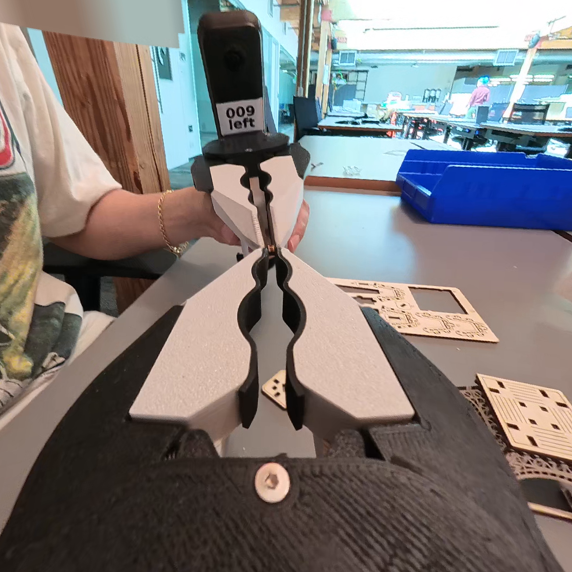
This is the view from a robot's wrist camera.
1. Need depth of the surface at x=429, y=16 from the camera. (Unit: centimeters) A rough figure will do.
around 489 centimeters
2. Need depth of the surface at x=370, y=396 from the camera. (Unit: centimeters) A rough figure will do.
around 7 centimeters
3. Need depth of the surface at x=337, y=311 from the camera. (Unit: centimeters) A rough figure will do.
around 9 centimeters
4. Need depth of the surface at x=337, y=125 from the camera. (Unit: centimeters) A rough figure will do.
around 264 centimeters
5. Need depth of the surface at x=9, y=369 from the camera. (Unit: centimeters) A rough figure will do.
around 23 centimeters
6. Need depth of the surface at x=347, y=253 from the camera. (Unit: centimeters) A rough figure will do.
around 42 centimeters
